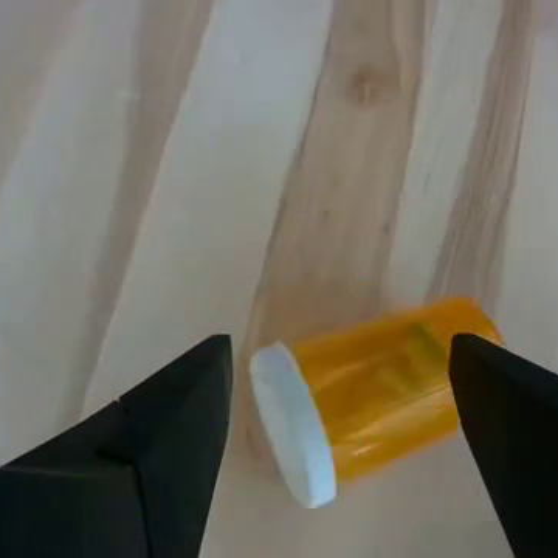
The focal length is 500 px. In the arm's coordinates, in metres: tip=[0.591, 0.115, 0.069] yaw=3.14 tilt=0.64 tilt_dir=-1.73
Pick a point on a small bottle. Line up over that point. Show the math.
Small bottle: pixel (351, 386)
Spot straight below the gripper: (334, 370)
Gap right in the picture ≈ 0.004 m
Gap up in the picture ≈ -0.004 m
Picture right, in the arm's axes = (cos(yaw), sin(yaw)) = (cos(3.14), sin(3.14)) = (-1.000, 0.002)
Picture up, in the arm's axes = (-sin(yaw), cos(yaw)) = (-0.002, -1.000)
Move = gap right * picture right + gap up * picture up = 0.004 * (-1.000, 0.002) + (-0.004) * (-0.002, -1.000) = (-0.004, 0.004) m
New position = tip + move = (0.591, 0.115) + (-0.004, 0.004) = (0.587, 0.119) m
Distance to move = sqrt((-0.004)^2 + 0.004^2) = 0.006 m
Lined up before moving (within 0.02 m)? 0.006 < 0.02, so yes
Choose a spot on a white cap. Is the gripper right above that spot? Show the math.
White cap: pixel (282, 394)
Spot straight below the gripper: (334, 370)
Gap right in the picture ≈ -0.014 m
Gap up in the picture ≈ -0.006 m
Picture right, in the arm's axes = (cos(yaw), sin(yaw)) = (cos(3.14), sin(3.14)) = (-1.000, 0.002)
Picture up, in the arm's axes = (-sin(yaw), cos(yaw)) = (-0.002, -1.000)
Move = gap right * picture right + gap up * picture up = -0.014 * (-1.000, 0.002) + (-0.006) * (-0.002, -1.000) = (0.014, 0.006) m
New position = tip + move = (0.591, 0.115) + (0.014, 0.006) = (0.605, 0.121) m
Distance to move = sqrt(0.014^2 + 0.006^2) = 0.015 m
Lined up (within 0.02 m)? 0.015 < 0.02, so yes
